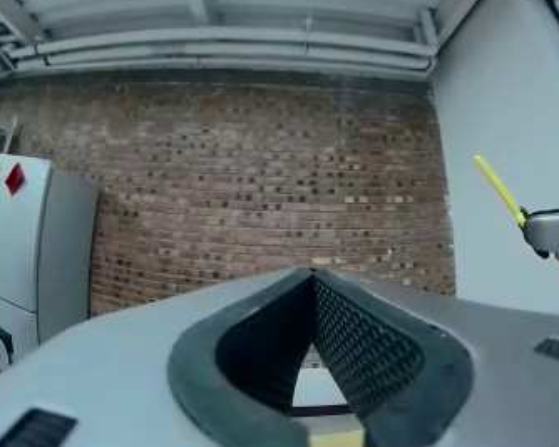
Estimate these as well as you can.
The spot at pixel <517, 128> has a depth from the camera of 93.7 centimetres.
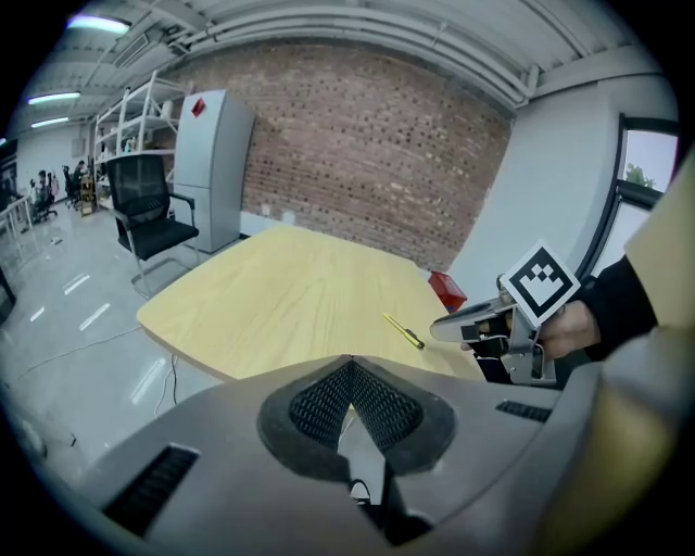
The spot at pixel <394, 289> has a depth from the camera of 42.3 centimetres.
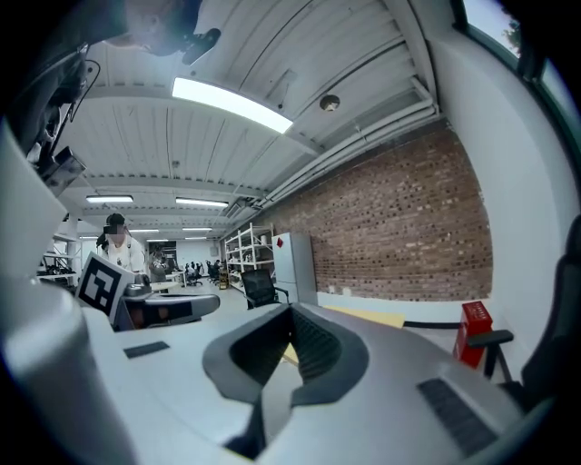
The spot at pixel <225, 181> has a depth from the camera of 264.2 centimetres.
